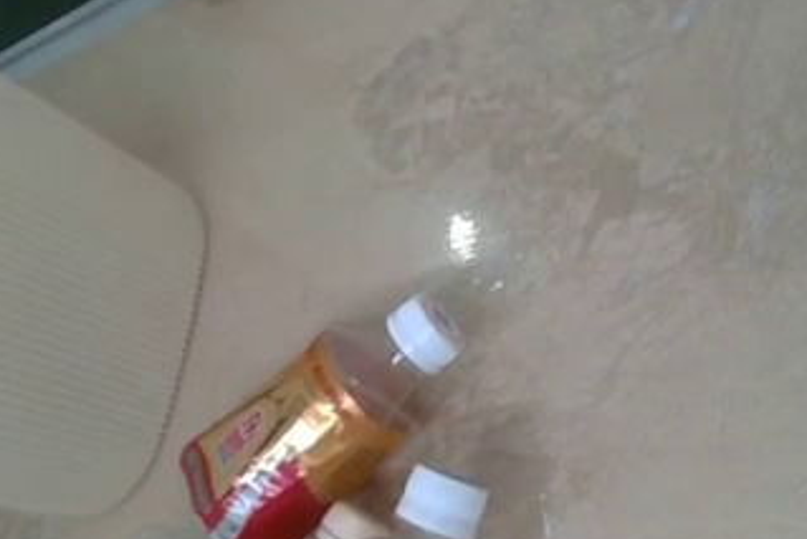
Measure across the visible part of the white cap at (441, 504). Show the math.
True size ~ 2.9 cm
Opposite edges: (406, 491), (479, 519)
Apparent size = sqrt((479 - 406)**2 + (519 - 491)**2) = 78 px
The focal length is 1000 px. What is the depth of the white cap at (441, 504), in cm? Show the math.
Depth = focal length * true size / apparent size = 1000 * 2.9 / 78 = 37.2 cm
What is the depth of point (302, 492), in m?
0.406
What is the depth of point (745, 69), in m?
0.386
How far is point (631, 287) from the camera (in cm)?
39.0
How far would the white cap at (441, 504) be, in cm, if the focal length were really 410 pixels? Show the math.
Depth = focal length * true size / apparent size = 410 * 2.9 / 78 = 15.2 cm
